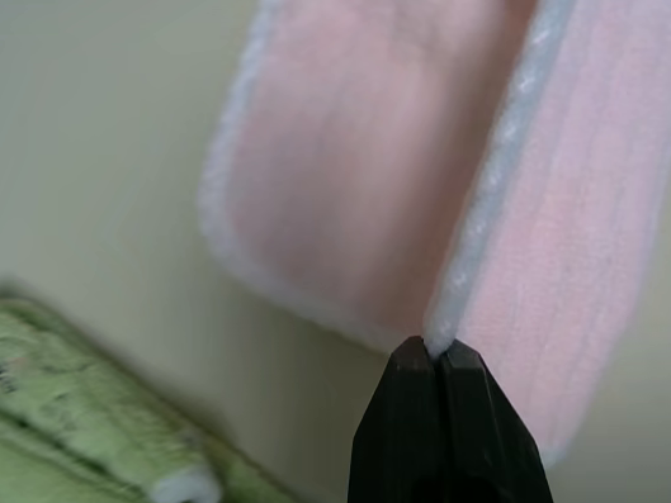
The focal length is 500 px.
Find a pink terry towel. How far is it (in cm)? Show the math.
Pixel: (438, 164)
Edge pixels: (227, 106), (652, 232)
Size in the image = √((652 − 227)² + (232 − 106)²) = 443 px
Actual size ≈ 15.8 cm
Distance = focal length × actual size / size in the image = 500 × 15.8 / 443 = 17.8 cm
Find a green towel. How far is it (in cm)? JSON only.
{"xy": [85, 460], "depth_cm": 16.3}
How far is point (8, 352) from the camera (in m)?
0.173
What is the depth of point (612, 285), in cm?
17.3
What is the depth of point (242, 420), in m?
0.189
